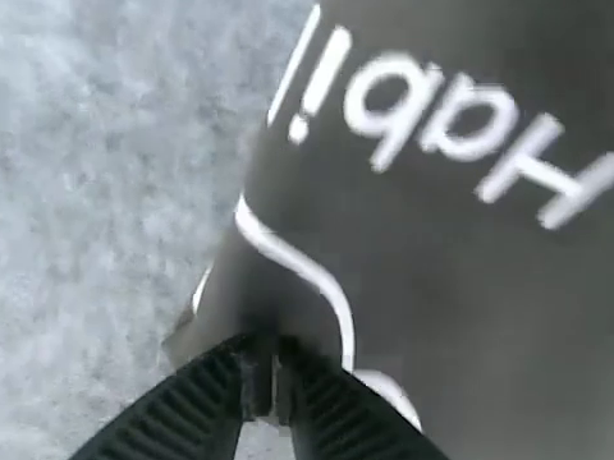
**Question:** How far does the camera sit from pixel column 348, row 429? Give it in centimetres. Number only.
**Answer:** 9.9

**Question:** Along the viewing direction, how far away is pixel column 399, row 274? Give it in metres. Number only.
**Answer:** 0.114

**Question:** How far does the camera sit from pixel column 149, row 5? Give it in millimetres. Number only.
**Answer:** 109

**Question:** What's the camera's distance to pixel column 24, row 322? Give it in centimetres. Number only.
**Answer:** 15.1

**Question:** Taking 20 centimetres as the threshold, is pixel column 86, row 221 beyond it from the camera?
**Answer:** no

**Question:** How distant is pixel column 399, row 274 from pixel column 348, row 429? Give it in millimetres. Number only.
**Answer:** 32

